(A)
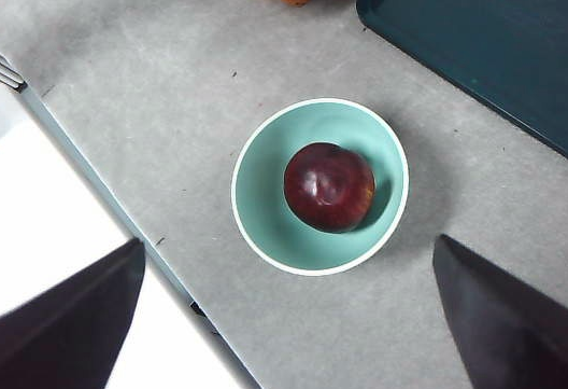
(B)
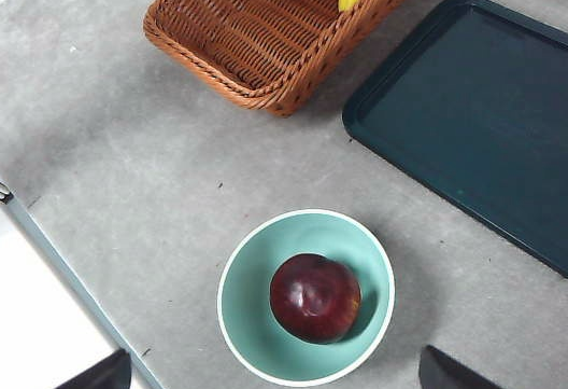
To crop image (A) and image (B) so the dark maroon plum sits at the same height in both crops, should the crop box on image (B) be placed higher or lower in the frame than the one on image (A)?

Lower

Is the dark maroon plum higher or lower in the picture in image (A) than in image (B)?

Higher

